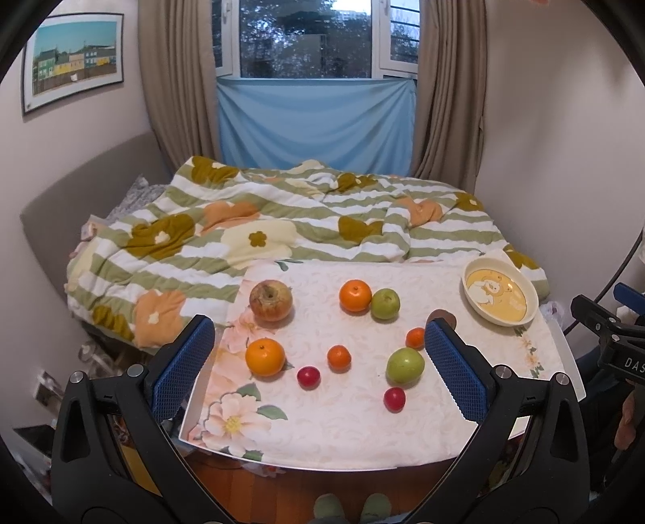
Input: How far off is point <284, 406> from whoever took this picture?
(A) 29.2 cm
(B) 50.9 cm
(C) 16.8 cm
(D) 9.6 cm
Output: A
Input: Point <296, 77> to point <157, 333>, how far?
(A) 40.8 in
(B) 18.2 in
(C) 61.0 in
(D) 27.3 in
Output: C
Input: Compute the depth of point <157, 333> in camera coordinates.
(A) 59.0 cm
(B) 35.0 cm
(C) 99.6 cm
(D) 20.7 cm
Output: A
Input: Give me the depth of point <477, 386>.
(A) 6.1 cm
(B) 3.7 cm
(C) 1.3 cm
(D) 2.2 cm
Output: A
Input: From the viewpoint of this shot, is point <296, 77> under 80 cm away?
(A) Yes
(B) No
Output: B
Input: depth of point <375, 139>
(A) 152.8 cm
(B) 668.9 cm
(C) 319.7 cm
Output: A
